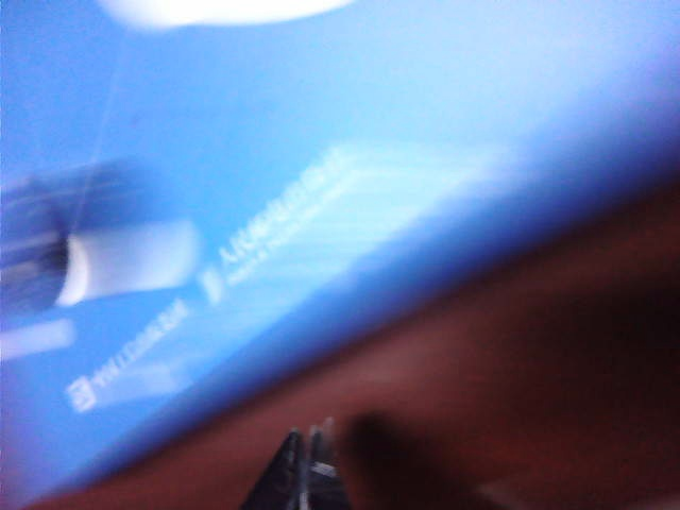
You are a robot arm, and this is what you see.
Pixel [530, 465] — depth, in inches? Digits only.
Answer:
4.2
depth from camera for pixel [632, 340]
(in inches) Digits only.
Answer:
3.8
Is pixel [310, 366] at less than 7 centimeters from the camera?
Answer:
no
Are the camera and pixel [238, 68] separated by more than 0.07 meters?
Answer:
yes
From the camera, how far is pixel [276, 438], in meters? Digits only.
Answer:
0.127
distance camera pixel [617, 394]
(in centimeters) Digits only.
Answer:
9.8
